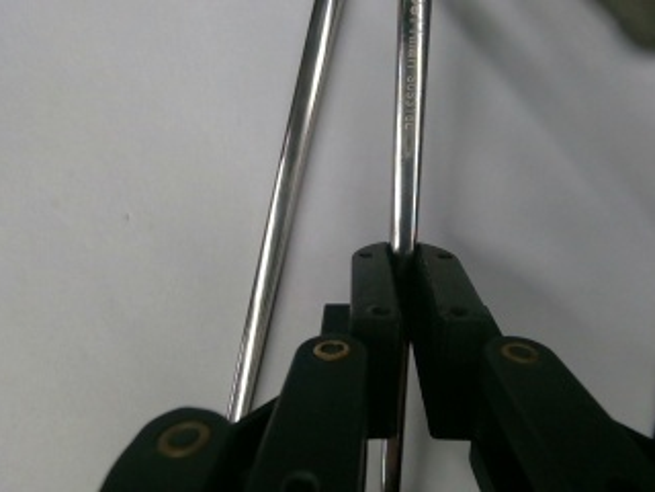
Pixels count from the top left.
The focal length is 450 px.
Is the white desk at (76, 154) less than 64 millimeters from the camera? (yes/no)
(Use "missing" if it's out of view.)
no
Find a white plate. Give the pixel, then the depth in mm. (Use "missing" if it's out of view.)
missing
